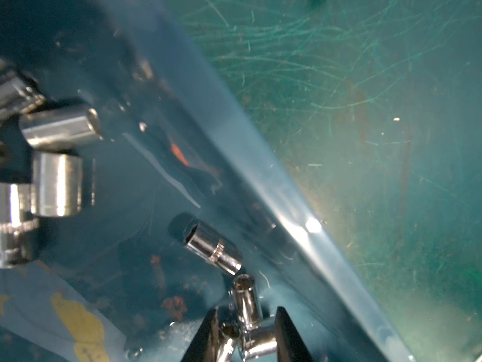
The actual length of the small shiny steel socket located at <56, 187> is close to 1.9 centimeters.
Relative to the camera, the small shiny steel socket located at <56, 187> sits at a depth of 6.5 centimeters.
